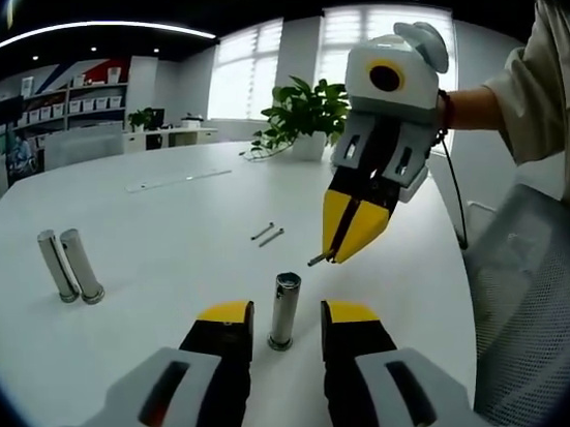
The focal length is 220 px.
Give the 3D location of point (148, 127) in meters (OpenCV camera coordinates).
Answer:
(-2.115, -1.308, 2.717)

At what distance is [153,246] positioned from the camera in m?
0.223

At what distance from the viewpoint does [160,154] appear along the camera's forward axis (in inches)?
30.86

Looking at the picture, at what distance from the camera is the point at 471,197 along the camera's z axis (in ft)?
5.537

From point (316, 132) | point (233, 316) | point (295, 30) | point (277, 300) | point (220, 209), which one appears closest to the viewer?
point (233, 316)

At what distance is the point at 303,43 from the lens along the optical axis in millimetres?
2303

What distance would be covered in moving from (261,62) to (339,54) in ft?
4.468

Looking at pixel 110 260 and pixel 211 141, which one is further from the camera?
pixel 211 141

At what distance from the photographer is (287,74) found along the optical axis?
2.589 metres

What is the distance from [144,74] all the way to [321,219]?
18.375ft

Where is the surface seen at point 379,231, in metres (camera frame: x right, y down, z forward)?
(0.064, 0.012, 0.139)

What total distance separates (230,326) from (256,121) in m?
3.409

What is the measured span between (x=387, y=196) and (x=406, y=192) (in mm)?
15

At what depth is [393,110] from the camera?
145mm

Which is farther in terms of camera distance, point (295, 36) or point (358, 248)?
point (295, 36)

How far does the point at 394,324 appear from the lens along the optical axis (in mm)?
158

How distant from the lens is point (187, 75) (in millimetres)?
3982

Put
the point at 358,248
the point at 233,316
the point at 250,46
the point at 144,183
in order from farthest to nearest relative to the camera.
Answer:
the point at 250,46 → the point at 144,183 → the point at 358,248 → the point at 233,316

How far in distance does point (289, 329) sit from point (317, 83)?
2901 mm

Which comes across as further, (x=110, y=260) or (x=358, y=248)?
(x=110, y=260)

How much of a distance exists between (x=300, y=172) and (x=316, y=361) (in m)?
0.593

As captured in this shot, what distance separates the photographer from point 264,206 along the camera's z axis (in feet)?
1.244

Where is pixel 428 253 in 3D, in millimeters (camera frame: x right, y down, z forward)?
(214, 62, 273)
